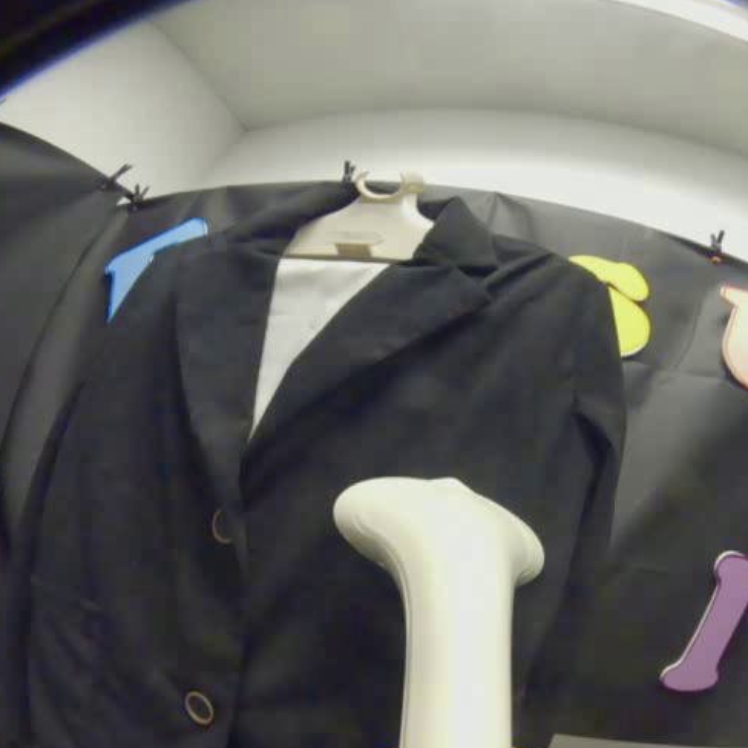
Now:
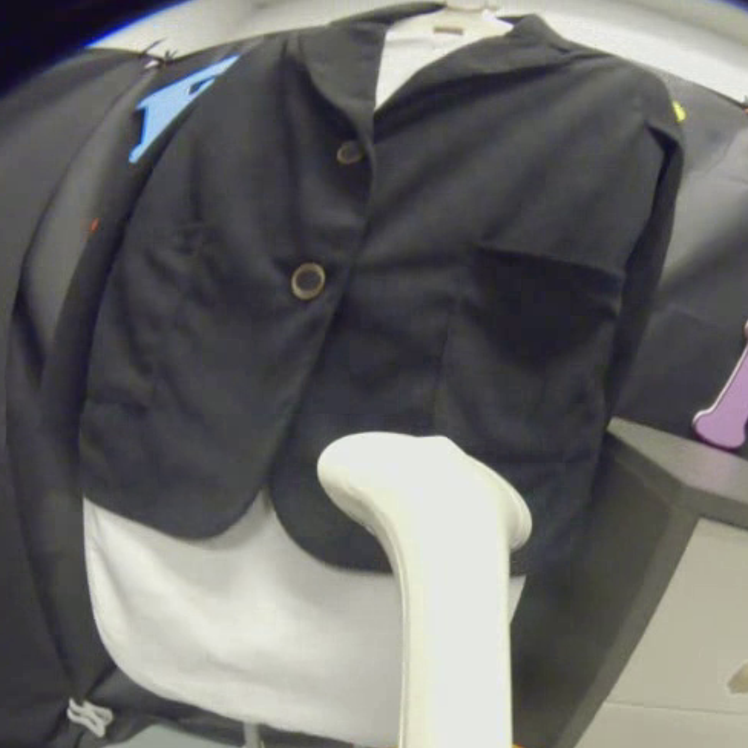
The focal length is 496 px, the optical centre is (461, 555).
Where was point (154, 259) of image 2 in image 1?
[52, 628]
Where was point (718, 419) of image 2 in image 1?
[686, 669]
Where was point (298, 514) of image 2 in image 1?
out of view
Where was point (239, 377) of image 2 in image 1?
out of view
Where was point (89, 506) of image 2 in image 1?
out of view
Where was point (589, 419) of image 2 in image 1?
out of view
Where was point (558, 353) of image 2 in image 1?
out of view
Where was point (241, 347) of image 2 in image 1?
out of view
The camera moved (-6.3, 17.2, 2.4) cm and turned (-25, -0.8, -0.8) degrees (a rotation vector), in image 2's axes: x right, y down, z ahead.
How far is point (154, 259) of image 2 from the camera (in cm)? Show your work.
Match in image 1: (52, 628)
Lens distortion: too large to triangulate
Depth by eye ≈ 21.8 cm
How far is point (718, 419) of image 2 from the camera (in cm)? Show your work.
Match in image 1: (686, 669)
Lens distortion: too large to triangulate
Depth by eye ≈ 81.9 cm
